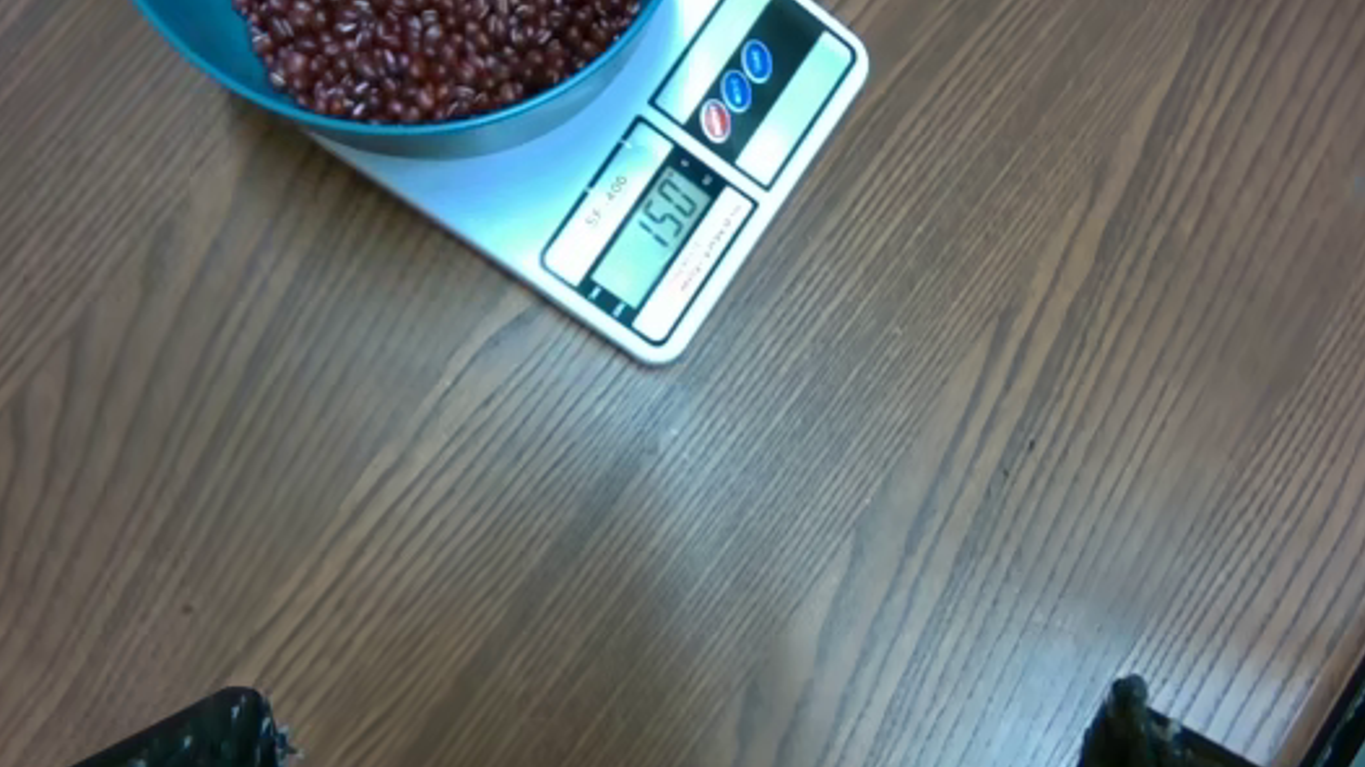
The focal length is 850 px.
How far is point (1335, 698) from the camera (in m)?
0.35
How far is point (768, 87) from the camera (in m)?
0.32
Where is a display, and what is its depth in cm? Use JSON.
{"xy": [664, 219], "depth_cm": 31.3}
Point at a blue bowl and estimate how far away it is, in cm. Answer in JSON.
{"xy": [513, 126], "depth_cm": 24.9}
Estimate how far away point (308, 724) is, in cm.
30.9
